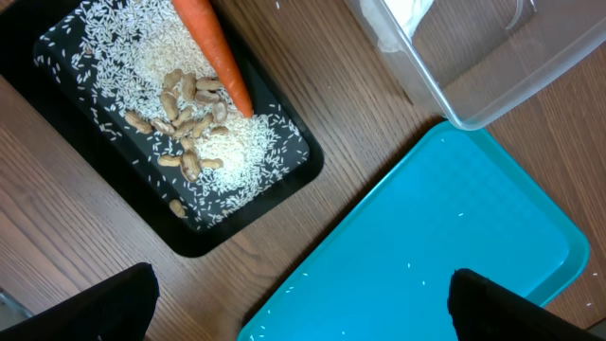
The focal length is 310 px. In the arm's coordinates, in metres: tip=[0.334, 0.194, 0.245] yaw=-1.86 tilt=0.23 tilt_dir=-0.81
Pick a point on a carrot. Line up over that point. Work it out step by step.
Carrot: pixel (203, 31)
Where the gripper would land: (277, 142)
Gap right in the picture ≈ -0.066 m
Gap up in the picture ≈ 0.107 m
Picture right, in the arm's axes = (cos(yaw), sin(yaw)) = (cos(-1.86), sin(-1.86)) = (-0.285, -0.958)
Picture up, in the arm's axes = (-sin(yaw), cos(yaw)) = (0.958, -0.285)
Move = gap right × picture right + gap up × picture up = -0.066 × (-0.285, -0.958) + 0.107 × (0.958, -0.285) = (0.121, 0.033) m
Goal = tip + move = (0.334, 0.194) + (0.121, 0.033) = (0.455, 0.227) m
Length of the move = √(0.121² + 0.033²) = 0.125 m
Already lined up (within 0.02 m)? 0.125 ≥ 0.02, so no
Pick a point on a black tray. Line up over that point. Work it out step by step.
Black tray: pixel (28, 18)
Where the gripper would land: (277, 142)
Gap right in the picture ≈ -0.220 m
Gap up in the picture ≈ 0.116 m
Picture right, in the arm's axes = (cos(yaw), sin(yaw)) = (cos(-1.86), sin(-1.86)) = (-0.285, -0.958)
Picture up, in the arm's axes = (-sin(yaw), cos(yaw)) = (0.958, -0.285)
Move = gap right × picture right + gap up × picture up = -0.220 × (-0.285, -0.958) + 0.116 × (0.958, -0.285) = (0.174, 0.178) m
Goal = tip + move = (0.334, 0.194) + (0.174, 0.178) = (0.508, 0.372) m
Length of the move = √(0.174² + 0.178²) = 0.249 m
Already lined up (within 0.02 m)? 0.249 ≥ 0.02, so no
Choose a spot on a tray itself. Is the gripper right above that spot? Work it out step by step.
Tray itself: pixel (457, 212)
Where the gripper would land: (277, 142)
Gap right in the picture ≈ 0.224 m
Gap up in the picture ≈ -0.089 m
Picture right, in the arm's axes = (cos(yaw), sin(yaw)) = (cos(-1.86), sin(-1.86)) = (-0.285, -0.958)
Picture up, in the arm's axes = (-sin(yaw), cos(yaw)) = (0.958, -0.285)
Move = gap right × picture right + gap up × picture up = 0.224 × (-0.285, -0.958) + (-0.089) × (0.958, -0.285) = (-0.149, -0.189) m
Goal = tip + move = (0.334, 0.194) + (-0.149, -0.189) = (0.185, 0.005) m
Length of the move = √((-0.149)² + (-0.189)²) = 0.241 m
Lined up (within 0.02 m)? 0.241 ≥ 0.02, so no
